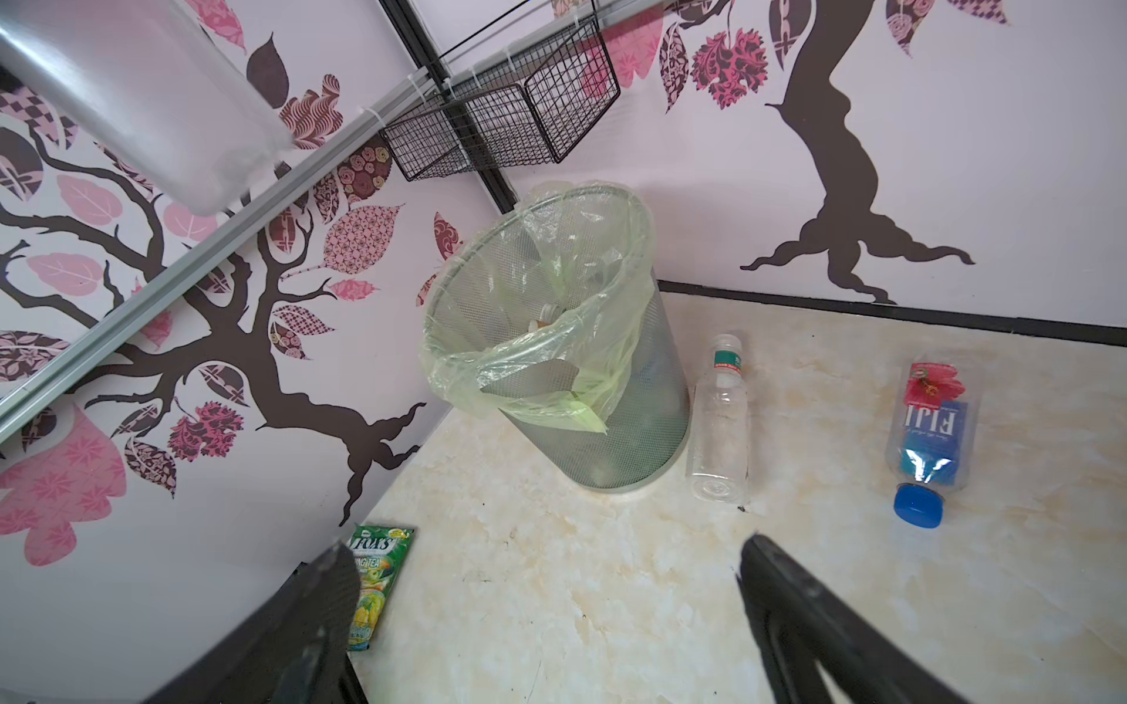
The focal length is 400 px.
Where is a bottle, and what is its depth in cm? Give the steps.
Location: (718, 433)
Edges: (717, 335), (717, 501)
Apparent size = 501 - 335 = 166 px
Physical size ≈ 20.0 cm
Depth = focal length × physical size / apparent size = 400 × 20.0 / 166 = 48.2 cm
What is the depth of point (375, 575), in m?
0.58
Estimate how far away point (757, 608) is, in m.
0.09
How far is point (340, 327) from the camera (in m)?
0.69
